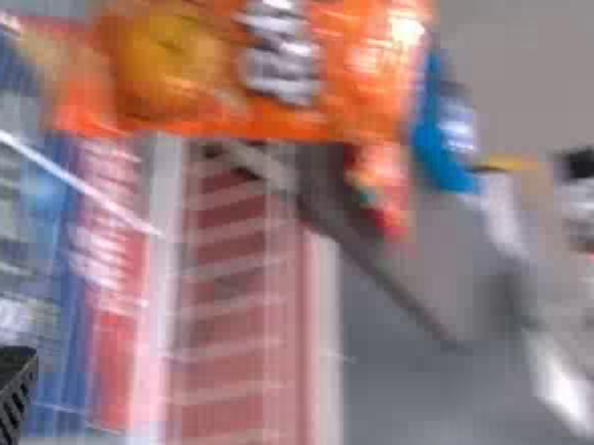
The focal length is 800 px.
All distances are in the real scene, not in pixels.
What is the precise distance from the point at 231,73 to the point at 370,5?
0.104m

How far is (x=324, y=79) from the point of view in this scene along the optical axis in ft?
1.556

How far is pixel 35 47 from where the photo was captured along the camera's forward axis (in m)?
0.525

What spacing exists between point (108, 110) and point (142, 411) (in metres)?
0.186

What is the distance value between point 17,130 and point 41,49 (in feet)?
0.191

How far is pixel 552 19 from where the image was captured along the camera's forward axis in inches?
75.76

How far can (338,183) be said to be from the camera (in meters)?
1.307

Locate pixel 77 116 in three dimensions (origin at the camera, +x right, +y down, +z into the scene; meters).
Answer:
(-0.136, -0.067, 0.502)

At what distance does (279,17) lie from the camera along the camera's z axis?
0.492 m

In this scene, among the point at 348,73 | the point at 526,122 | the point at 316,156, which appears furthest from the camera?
the point at 526,122

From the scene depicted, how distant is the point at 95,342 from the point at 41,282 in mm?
50

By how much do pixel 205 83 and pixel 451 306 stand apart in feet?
4.337

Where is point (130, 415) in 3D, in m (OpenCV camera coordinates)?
(-0.100, 0.116, 0.505)

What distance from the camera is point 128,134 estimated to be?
1.663ft

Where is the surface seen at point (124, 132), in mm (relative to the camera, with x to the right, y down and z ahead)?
(-107, -57, 504)

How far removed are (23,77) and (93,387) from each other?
0.200m

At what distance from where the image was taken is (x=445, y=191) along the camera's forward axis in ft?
6.180

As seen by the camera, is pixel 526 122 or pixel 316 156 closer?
pixel 316 156

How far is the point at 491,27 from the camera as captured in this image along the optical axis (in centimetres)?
196.1

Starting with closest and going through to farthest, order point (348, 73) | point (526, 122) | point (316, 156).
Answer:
point (348, 73) < point (316, 156) < point (526, 122)

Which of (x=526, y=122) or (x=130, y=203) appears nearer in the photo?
(x=130, y=203)

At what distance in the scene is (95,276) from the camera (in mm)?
516
